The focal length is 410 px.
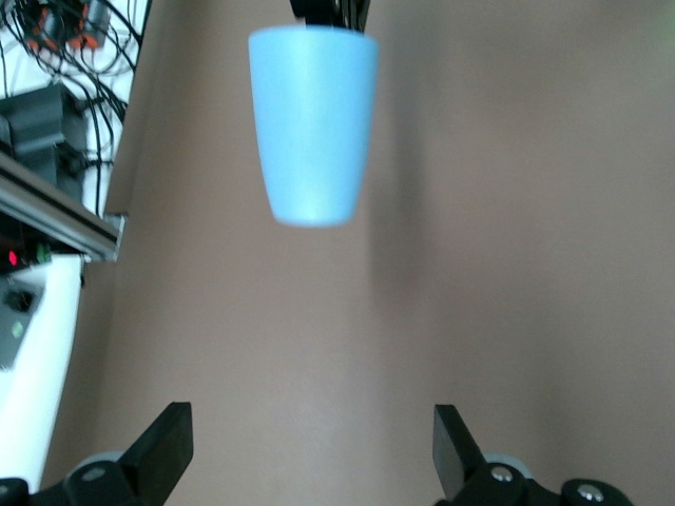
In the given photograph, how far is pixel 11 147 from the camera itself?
624mm

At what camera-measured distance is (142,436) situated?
12.4cm

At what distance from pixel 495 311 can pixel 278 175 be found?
0.360 meters

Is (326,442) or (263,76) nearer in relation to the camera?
(263,76)

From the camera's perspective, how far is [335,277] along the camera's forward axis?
0.555 m

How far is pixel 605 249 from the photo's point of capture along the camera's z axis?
53.6 cm

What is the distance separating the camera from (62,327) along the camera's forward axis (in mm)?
565

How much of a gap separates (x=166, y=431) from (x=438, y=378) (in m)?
0.421

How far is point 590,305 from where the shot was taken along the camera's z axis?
51.3cm

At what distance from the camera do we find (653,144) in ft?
1.888

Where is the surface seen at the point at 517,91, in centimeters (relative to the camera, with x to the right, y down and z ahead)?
(26.9, -25.4, 61.9)

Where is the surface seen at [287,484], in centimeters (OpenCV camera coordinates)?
(-6.2, 26.5, 47.4)

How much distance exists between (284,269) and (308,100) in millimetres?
331

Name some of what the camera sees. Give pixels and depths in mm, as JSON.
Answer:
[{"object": "cup", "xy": [312, 125], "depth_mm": 266}]

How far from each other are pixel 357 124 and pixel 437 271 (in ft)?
1.027

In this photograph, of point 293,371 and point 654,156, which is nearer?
point 293,371

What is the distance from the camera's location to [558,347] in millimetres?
500

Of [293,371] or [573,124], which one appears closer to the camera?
[293,371]
